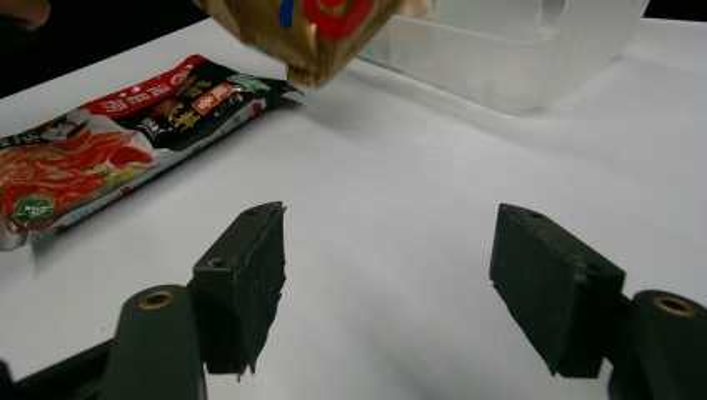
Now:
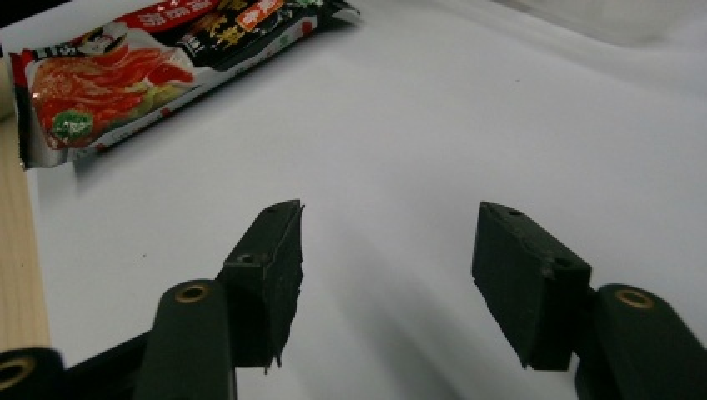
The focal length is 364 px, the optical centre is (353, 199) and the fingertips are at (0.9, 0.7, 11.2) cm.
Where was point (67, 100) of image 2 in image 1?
[29, 186]
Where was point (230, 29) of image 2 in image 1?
[187, 113]
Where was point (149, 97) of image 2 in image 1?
[110, 179]
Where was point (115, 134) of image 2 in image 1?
[76, 214]
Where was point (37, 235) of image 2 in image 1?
out of view
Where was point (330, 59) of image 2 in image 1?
[279, 134]
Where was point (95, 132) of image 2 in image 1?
[56, 214]
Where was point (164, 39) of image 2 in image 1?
[125, 123]
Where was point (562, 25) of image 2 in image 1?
[469, 99]
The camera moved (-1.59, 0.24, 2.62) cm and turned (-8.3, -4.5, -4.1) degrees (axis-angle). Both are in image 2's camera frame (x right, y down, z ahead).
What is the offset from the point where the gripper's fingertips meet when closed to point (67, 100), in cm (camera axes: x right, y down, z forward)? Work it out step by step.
In image 1: (29, 186)
Lens distortion: small
Corrected for the turn = (29, 186) rotated by (8.3, 4.5, 4.1) degrees = (75, 114)
Parallax in y = 114 - 100 = 14 px
Pixels from centre = 114 - 199 = -85 px
Depth = (focal length × move down - pixels from centre × move ahead) / parallax = (364 × 0.24 - (-85) × 2.62) / 14 = (87.36 - (-222.7)) / 14 = 310.06 / 14 = 22.1 cm
Right of the camera ≈ -17.6 cm
Down from the camera ≈ -6.1 cm
From the fingertips = (right, down, depth) - fingertips = (-17.6, -6.1, 22.1) - (0.9, 0.7, 11.2) = (-18.5, -6.8, 10.9) cm
Between the fingers? no
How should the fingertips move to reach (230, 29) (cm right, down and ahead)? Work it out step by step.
In image 1: (187, 113)
Lens distortion: small
Corrected for the turn = (187, 113) rotated by (8.3, 4.5, 4.1) degrees = (222, 48)
Parallax in y = 48 - 29 = 19 px
Pixels from centre = 48 - 199 = -151 px
Depth = (focal length × move down - pixels from centre × move ahead) / parallax = (364 × 0.24 - (-151) × 2.62) / 19 = (87.36 - (-395.62)) / 19 = 482.98 / 19 = 25.4 cm
Right of the camera = (x - centre x) × depth / focal length = (230 - 353) × 25.4 / 364 = -8.6 cm
Down from the camera = (y - centre y) × depth / focal length = (29 - 199) × 25.4 / 364 = -11.9 cm
From the fingertips = (right, down, depth) - fingertips = (-8.6, -11.9, 25.4) - (0.9, 0.7, 11.2) = (-9.5, -12.6, 14.2) cm
Between the fingers? no
